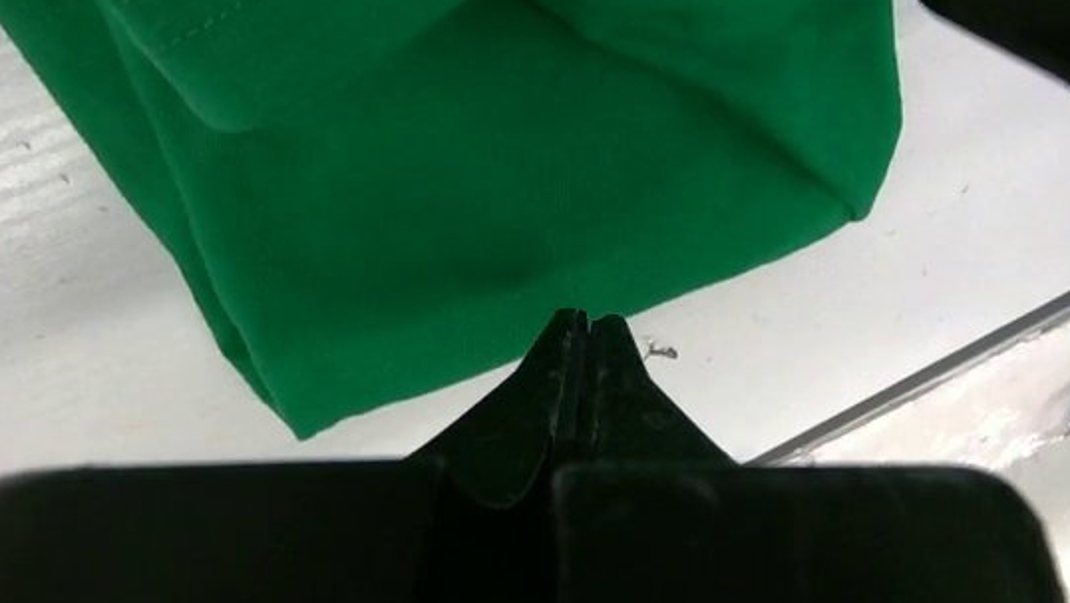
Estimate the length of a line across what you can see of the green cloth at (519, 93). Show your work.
True size ~ 18.2 cm
Opposite edges: (54, 93), (895, 93)
Size in pixels = 895 - 54 = 841 px
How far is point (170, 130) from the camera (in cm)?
13.6
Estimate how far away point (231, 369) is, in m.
0.185
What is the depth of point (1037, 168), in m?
0.271
